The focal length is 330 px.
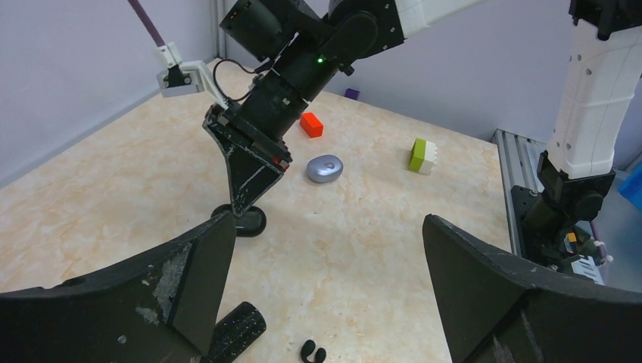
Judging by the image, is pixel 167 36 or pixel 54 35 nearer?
pixel 54 35

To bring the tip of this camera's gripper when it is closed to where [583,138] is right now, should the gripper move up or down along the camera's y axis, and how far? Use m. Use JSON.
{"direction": "up", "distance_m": 0.071}

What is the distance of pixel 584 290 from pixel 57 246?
49.9 cm

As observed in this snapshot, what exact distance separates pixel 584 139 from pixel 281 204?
0.404 metres

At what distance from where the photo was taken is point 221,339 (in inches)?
12.33

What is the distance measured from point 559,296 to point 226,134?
313 millimetres

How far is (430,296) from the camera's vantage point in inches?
16.68

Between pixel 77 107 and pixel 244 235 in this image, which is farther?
pixel 77 107

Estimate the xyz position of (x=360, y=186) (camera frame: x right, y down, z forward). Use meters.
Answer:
(0.058, 0.008, 0.556)

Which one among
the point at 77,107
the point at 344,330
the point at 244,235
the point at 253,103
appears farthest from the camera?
the point at 77,107

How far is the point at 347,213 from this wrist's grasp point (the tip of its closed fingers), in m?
0.359

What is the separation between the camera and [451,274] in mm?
113

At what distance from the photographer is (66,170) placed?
477 millimetres

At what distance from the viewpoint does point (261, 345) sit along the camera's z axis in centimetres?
34.7

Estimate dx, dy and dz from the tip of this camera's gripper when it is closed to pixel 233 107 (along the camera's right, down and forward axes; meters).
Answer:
(-0.095, -0.095, 0.187)

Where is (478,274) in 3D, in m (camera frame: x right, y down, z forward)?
(0.043, 0.027, 0.093)

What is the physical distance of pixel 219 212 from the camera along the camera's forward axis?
1.487 ft

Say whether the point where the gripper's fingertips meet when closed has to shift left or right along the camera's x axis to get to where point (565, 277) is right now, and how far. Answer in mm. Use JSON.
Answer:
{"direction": "right", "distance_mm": 60}

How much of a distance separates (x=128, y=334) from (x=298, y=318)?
0.327 meters

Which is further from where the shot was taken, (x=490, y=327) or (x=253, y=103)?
(x=253, y=103)

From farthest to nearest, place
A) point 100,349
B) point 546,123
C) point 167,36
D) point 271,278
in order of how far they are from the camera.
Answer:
point 546,123
point 167,36
point 271,278
point 100,349

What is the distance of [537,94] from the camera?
70.9cm

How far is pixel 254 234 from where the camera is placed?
1.440 ft

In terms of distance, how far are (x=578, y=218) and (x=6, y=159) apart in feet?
2.671

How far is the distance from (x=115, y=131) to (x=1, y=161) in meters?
0.151

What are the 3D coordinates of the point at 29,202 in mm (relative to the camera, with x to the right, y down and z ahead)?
(-393, 27, 428)

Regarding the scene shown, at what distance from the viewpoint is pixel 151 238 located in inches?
16.47
